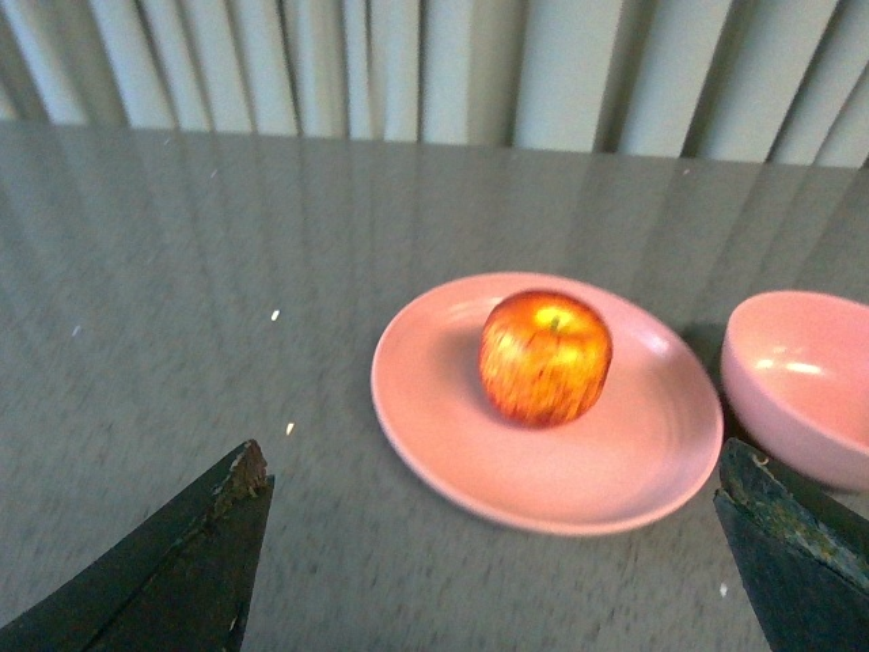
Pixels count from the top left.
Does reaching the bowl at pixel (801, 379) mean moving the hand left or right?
For alignment with the bowl at pixel (801, 379), the direction of travel is right.
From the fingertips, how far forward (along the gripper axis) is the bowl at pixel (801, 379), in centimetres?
Depth-wise, along the approach, the bowl at pixel (801, 379) lies in front of the fingers by 20.5 cm.
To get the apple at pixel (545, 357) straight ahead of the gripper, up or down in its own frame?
To aim directly at the apple at pixel (545, 357), the end effector must shift, in its own frame, down.
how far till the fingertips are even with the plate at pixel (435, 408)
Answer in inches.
Along the gripper's pointing direction, the plate at pixel (435, 408) lies ahead of the fingertips by 6.8 in.
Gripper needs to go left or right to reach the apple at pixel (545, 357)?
With respect to the fingers, the apple at pixel (545, 357) is located on the right.
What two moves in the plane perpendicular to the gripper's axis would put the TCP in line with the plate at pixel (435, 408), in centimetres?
The alignment correction needed for the plate at pixel (435, 408) in the end effector's frame is 0.8 cm to the left and 12.4 cm down.
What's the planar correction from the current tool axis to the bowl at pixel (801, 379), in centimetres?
To center the bowl at pixel (801, 379) on the tool axis, the gripper moves 22.7 cm to the right and 12.8 cm down.
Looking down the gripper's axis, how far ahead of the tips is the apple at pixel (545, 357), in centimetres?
The along-axis distance from the fingertips to the apple at pixel (545, 357) works out to 14.4 cm.
